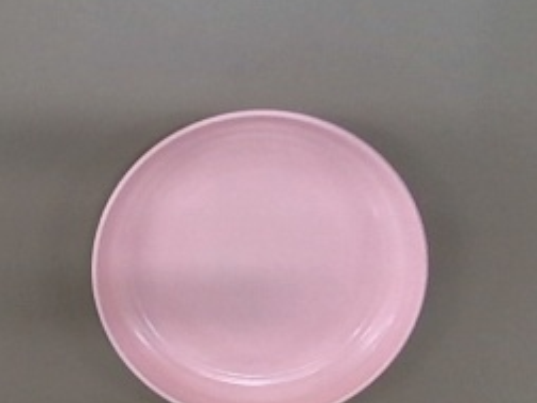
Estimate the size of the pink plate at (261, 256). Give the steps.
True size ≈ 19.8 cm
Opposite edges: (144, 381), (373, 152)
Size in pixels = √((373 − 144)² + (381 − 152)²) = 324 px
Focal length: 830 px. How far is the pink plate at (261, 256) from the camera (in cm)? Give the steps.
Depth = focal length × true size ÷ size in pixels = 830 × 19.8 ÷ 324 = 50.7 cm
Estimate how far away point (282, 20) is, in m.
0.47
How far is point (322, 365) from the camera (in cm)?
52.5
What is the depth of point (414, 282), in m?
0.49
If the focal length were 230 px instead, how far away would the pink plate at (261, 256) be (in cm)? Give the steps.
Depth = focal length × true size ÷ size in pixels = 230 × 19.8 ÷ 324 = 14.1 cm
